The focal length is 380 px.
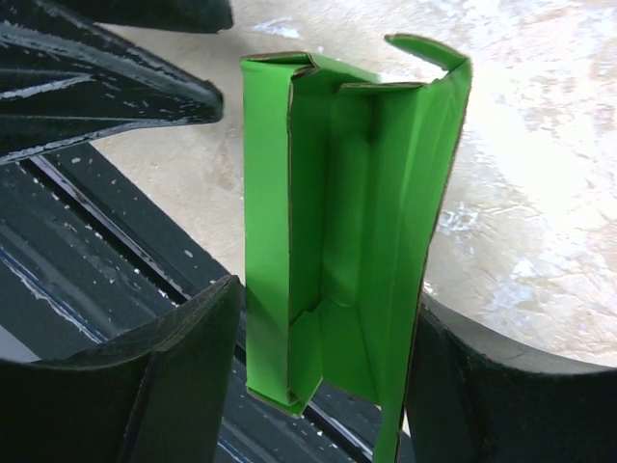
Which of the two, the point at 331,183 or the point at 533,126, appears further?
the point at 533,126

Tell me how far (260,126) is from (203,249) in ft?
0.462

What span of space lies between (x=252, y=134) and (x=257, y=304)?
58 mm

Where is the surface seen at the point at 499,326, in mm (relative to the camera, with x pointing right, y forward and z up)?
(103, 212, -50)

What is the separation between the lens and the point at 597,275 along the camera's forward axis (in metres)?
0.195

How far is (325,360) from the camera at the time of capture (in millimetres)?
161

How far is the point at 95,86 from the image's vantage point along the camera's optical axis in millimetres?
101

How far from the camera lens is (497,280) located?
0.669 ft

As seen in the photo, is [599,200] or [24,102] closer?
[24,102]

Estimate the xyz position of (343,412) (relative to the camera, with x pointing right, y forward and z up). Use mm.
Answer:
(18, 247, -115)

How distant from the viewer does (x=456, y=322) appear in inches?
3.73

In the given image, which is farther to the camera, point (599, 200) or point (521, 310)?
point (521, 310)

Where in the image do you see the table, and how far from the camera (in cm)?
(540, 193), 18.7 cm

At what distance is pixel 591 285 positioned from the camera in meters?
0.197

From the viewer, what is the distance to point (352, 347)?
6.18 inches

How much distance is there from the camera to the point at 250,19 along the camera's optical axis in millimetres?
184

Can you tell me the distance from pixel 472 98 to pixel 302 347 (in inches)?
5.46

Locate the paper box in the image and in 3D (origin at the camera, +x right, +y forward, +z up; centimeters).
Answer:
(347, 193), at (1.3, 15.4, 1.8)

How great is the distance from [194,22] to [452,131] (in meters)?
0.094
